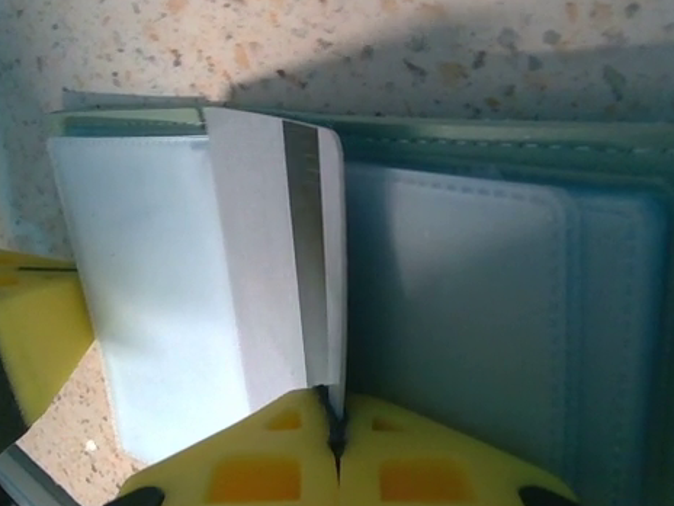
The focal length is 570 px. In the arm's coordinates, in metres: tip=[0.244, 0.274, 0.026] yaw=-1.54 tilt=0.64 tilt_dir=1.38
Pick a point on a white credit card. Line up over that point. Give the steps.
White credit card: at (260, 252)
Where the gripper would land: (402, 366)
Gap right in the picture ≈ -0.024 m
Gap up in the picture ≈ 0.022 m
Picture right, in the arm's axes = (cos(yaw), sin(yaw)) = (cos(-1.54), sin(-1.54)) = (0.031, -1.000)
Picture up, in the arm's axes = (-sin(yaw), cos(yaw)) = (1.000, 0.031)
Move = gap right * picture right + gap up * picture up = -0.024 * (0.031, -1.000) + 0.022 * (1.000, 0.031) = (0.021, 0.025) m
Target = tip + move = (0.244, 0.274) + (0.021, 0.025) = (0.265, 0.299) m
Distance to move = sqrt(0.021^2 + 0.025^2) = 0.033 m
Lined up to begin with (within 0.02 m)? 0.033 >= 0.02, so no
